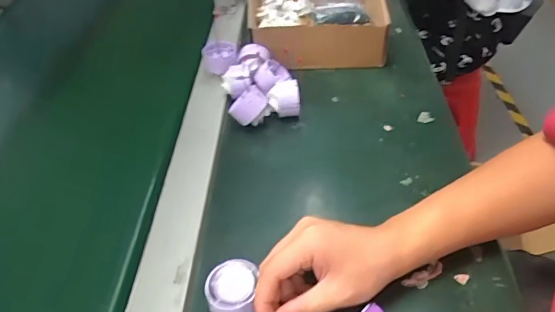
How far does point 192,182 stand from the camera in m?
0.621

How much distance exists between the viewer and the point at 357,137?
56.8 centimetres

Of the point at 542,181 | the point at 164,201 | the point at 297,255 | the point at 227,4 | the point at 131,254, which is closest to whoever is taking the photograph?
the point at 297,255

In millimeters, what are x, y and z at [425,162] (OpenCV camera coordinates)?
(175, 8, 517)

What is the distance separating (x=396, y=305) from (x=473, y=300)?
7.0 cm

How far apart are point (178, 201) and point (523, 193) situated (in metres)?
0.429

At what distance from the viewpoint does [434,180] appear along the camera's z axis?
19.51 inches

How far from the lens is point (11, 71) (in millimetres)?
894

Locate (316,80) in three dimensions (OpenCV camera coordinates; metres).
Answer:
(0.058, -0.109, 0.649)

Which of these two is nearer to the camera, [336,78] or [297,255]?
[297,255]

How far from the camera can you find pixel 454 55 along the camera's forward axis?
1.068 metres

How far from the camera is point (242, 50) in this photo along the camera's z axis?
0.641m

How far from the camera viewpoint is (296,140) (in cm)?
57.0

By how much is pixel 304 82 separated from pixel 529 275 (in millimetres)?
381

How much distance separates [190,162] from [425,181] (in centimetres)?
32.0

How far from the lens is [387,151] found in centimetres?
54.3

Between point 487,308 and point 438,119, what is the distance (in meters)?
0.268

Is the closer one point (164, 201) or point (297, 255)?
point (297, 255)

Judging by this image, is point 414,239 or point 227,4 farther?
point 227,4

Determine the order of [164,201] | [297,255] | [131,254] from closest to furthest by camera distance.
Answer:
[297,255]
[131,254]
[164,201]

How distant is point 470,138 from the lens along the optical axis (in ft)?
4.109

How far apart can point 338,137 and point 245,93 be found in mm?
130

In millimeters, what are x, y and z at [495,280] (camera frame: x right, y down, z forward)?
(203, 116, 403)
